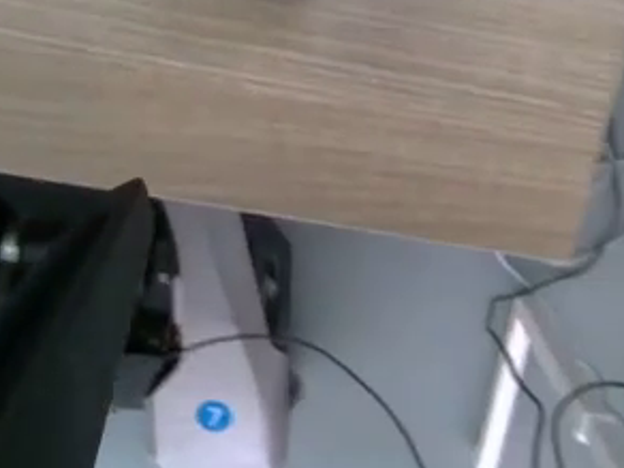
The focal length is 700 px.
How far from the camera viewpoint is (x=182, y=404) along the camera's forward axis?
3.071ft

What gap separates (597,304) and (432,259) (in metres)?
0.283

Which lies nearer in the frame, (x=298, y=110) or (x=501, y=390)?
(x=298, y=110)

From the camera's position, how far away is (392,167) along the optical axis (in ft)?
1.090

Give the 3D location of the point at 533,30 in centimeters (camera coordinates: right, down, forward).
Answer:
(10.1, -9.2, 30.8)

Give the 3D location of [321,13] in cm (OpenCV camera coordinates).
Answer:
(0.5, -9.8, 30.9)

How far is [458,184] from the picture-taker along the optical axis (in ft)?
1.100

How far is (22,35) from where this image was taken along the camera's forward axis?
320 mm

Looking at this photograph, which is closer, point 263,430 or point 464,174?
point 464,174

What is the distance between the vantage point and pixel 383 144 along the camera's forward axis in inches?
12.90

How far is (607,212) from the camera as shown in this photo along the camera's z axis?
3.517 feet

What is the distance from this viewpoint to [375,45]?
1.025 feet

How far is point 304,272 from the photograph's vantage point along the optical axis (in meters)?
1.134

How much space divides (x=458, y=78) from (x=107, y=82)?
160mm

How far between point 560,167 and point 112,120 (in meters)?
0.215

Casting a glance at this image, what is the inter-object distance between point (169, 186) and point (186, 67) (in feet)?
0.190

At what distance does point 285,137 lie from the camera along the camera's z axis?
0.329 m

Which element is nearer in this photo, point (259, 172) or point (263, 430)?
point (259, 172)

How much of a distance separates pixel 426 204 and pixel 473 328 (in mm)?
849

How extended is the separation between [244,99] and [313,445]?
3.258 feet

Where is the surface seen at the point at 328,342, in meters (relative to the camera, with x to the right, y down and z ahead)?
(0.030, 0.181, 1.165)
